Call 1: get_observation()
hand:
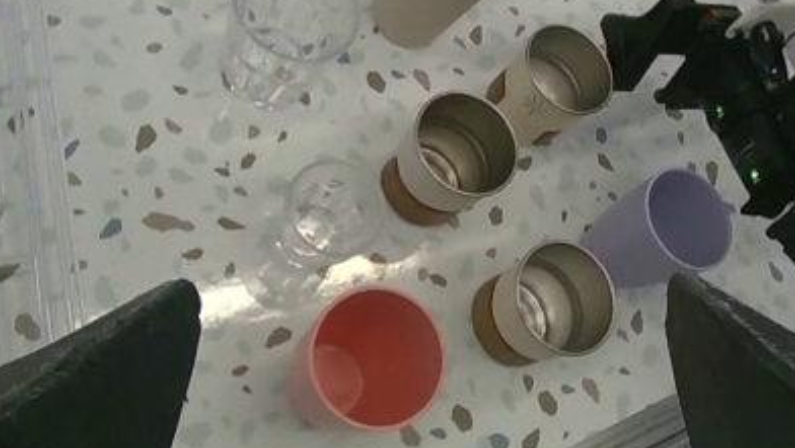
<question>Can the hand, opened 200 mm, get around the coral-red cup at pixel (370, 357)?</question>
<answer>Yes.</answer>
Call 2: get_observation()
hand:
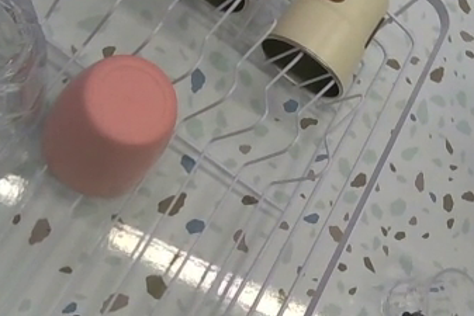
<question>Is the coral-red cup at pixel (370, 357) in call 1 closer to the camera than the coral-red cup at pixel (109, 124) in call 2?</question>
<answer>No.</answer>
